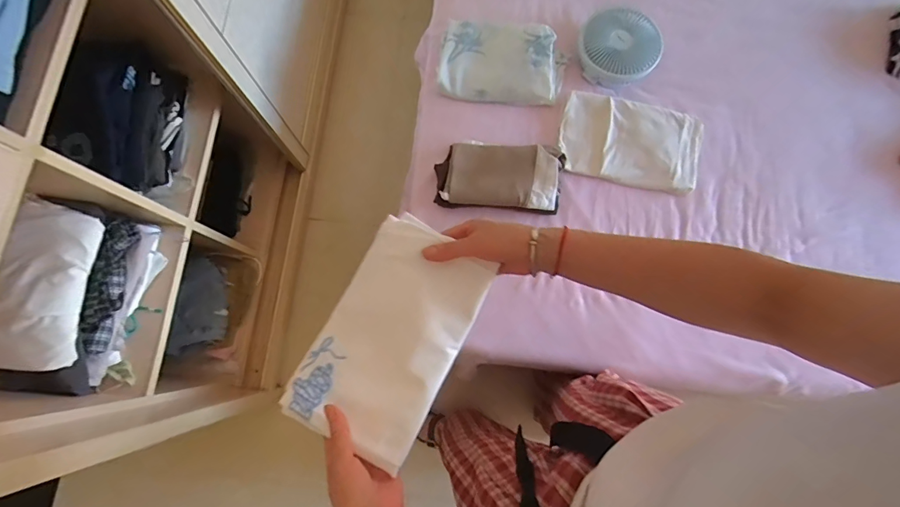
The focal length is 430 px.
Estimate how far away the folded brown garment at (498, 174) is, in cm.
91.4
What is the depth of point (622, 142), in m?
0.946
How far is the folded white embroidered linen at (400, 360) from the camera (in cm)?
46.6
